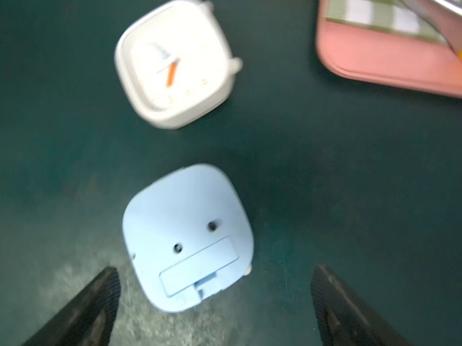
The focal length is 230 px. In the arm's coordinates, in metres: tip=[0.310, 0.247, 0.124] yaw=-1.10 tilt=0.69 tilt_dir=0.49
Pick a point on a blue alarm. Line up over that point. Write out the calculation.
Blue alarm: at (186, 230)
Going straight down, the gripper lands at: (212, 248)
Offset right in the picture ≈ -0.021 m
Offset up in the picture ≈ 0.012 m
Picture right, in the arm's axes = (cos(yaw), sin(yaw)) = (cos(-1.10), sin(-1.10)) = (0.454, -0.891)
Picture up, in the arm's axes = (-sin(yaw), cos(yaw)) = (0.891, 0.454)
Move = offset right * picture right + offset up * picture up = -0.021 * (0.454, -0.891) + 0.012 * (0.891, 0.454) = (0.001, 0.024) m
New position = tip + move = (0.310, 0.247) + (0.001, 0.024) = (0.311, 0.271) m
Distance to move = sqrt(0.001^2 + 0.024^2) = 0.024 m
Lined up before moving (within 0.02 m)? 0.024 >= 0.02, so no
